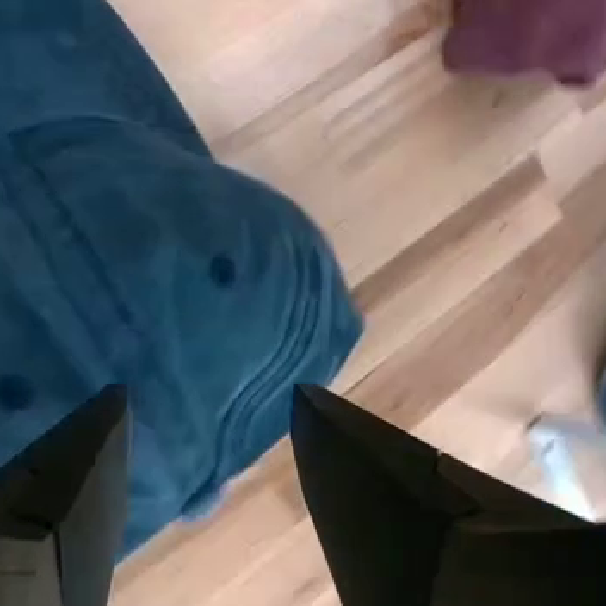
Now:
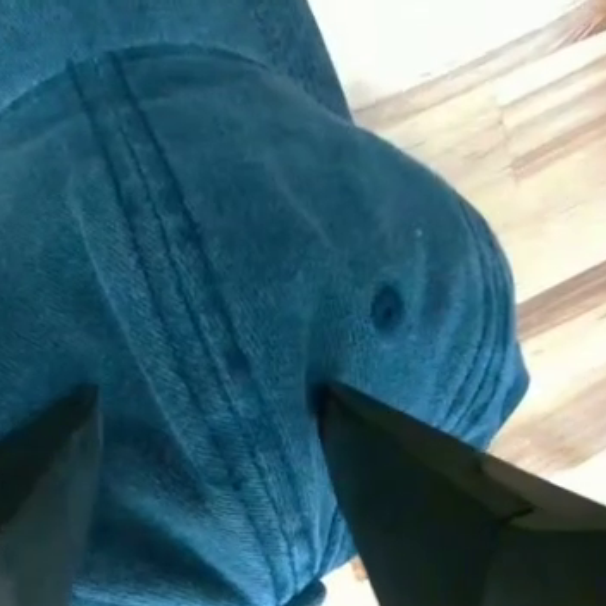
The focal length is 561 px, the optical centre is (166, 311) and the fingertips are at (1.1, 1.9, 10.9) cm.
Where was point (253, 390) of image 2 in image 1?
[137, 332]
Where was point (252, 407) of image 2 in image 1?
[138, 344]
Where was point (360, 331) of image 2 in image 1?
[206, 285]
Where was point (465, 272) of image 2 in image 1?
[279, 240]
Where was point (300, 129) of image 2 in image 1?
[152, 166]
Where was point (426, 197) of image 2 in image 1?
[250, 198]
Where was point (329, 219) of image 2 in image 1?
[176, 218]
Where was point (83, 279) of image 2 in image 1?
[8, 289]
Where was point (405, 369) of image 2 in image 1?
[246, 309]
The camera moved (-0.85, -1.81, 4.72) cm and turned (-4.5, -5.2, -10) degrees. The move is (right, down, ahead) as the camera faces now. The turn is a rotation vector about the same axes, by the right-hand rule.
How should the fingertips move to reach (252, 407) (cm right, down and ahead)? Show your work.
Match in image 1: (138, 344)
Lens distortion: small
Without the rotation = (138, 344) rotated by (4.5, 5.2, 10) degrees = (187, 299)
Parallax in y = 299 - 407 = -108 px
Pixels from centre = 299 - 311 = -12 px
Depth = (focal length × move down - pixels from centre × move ahead) / parallax = (561 × (-1.81) - (-12) × 4.72) / (-108) = (-1015.41 - (-56.64)) / (-108) = -958.77 / (-108) = 8.9 cm
Right of the camera = (x - centre x) × depth / focal length = (252 - 166) × 8.9 / 561 = 1.4 cm
Down from the camera = (y - centre y) × depth / focal length = (407 - 311) × 8.9 / 561 = 1.5 cm
From the fingertips = (right, down, depth) - fingertips = (1.4, 1.5, 8.9) - (1.1, 1.9, 10.9) = (0.3, -0.4, -2.0) cm
Would the fingertips close on that exact spot? maybe
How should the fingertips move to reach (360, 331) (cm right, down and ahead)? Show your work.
Match in image 1: (206, 285)
Lens distortion: small
Without the rotation = (206, 285) rotated by (4.5, 5.2, 10) degrees = (266, 252)
Parallax in x = 266 - 360 = -94 px
Pixels from centre = 266 - 166 = 100 px
Depth = (focal length × move right - pixels from centre × move ahead) / parallax = (561 × (-0.85) - 100 × 4.72) / (-94) = (-476.85 - 472) / (-94) = -948.85 / (-94) = 10.1 cm
Right of the camera = (x - centre x) × depth / focal length = (360 - 166) × 10.1 / 561 = 3.5 cm
Down from the camera = (y - centre y) × depth / focal length = (331 - 311) × 10.1 / 561 = 0.4 cm
From the fingertips = (right, down, depth) - fingertips = (3.5, 0.4, 10.1) - (1.1, 1.9, 10.9) = (2.4, -1.5, -0.8) cm
Would the fingertips close on that exact spot? maybe
